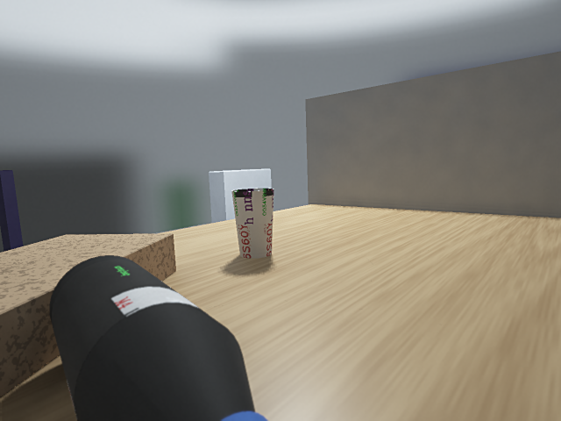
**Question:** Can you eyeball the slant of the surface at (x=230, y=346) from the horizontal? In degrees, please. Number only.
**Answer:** 53

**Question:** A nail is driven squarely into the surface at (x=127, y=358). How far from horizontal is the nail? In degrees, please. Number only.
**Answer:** 48

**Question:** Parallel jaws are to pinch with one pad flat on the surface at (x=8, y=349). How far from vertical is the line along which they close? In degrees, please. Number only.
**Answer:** 90

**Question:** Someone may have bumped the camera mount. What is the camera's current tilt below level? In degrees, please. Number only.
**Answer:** 8

